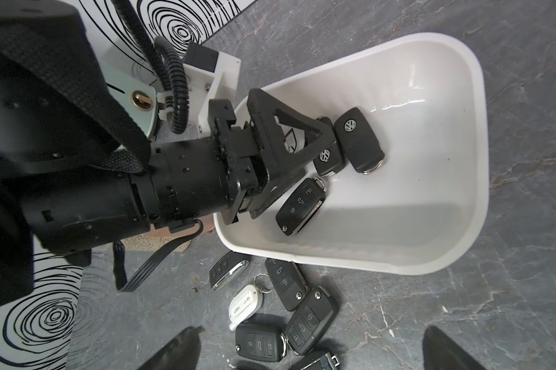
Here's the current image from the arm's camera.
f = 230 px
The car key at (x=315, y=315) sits 22.3 cm from the camera.
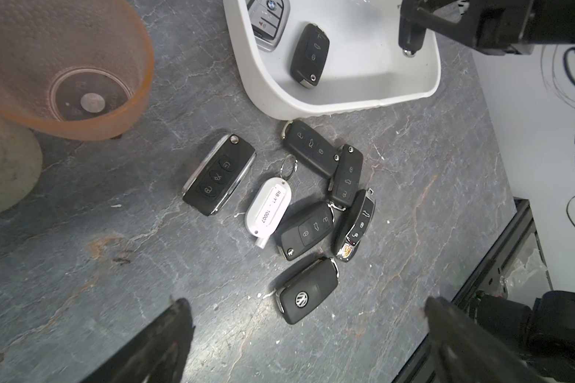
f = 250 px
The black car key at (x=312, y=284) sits 23.3 cm from the camera.
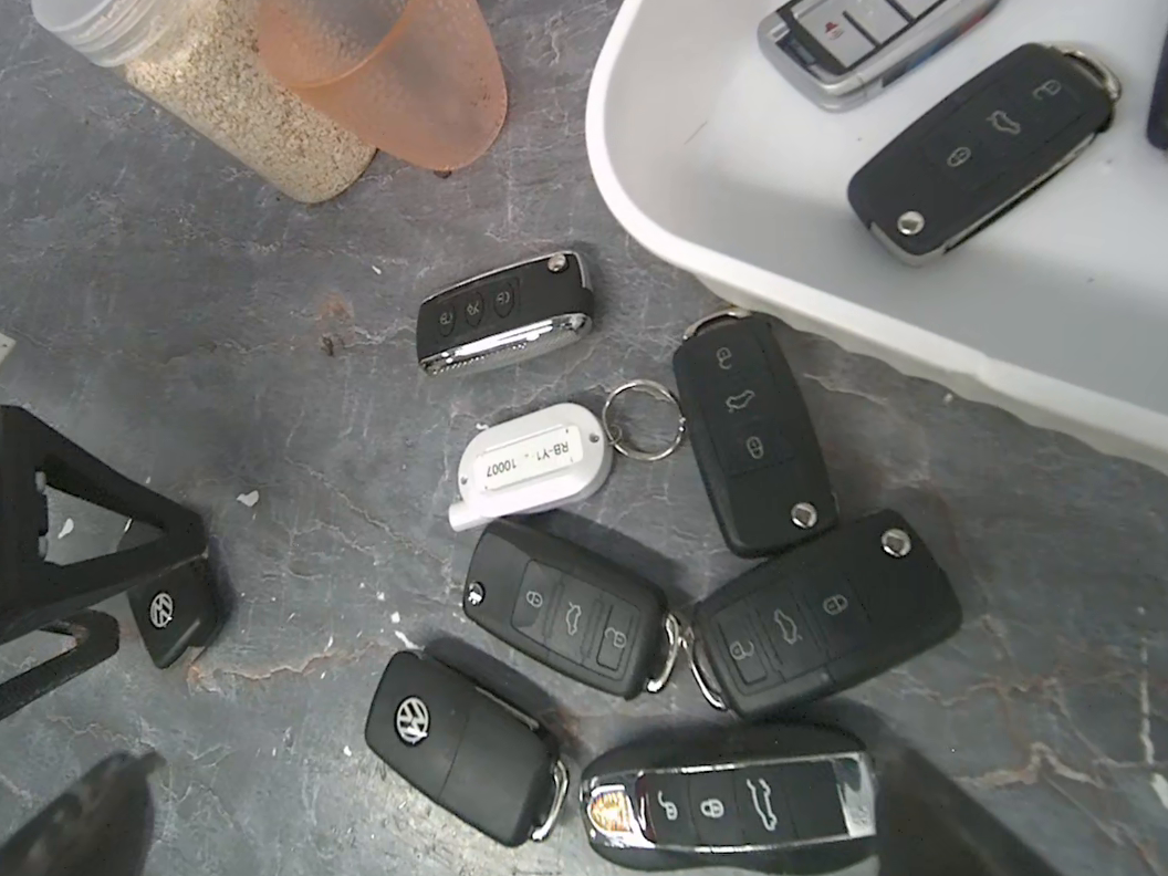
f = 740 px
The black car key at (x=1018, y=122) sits 20.1 cm from the camera.
